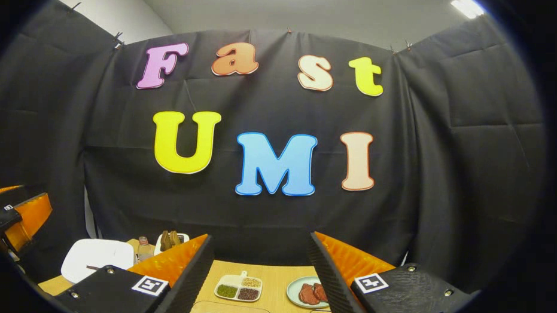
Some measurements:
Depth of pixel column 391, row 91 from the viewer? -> Its depth is about 940 mm.
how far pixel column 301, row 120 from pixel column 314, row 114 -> That's roughly 74 mm.
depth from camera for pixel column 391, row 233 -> The camera is 790 mm from pixel column 391, row 233.
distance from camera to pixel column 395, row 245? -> 757 mm.
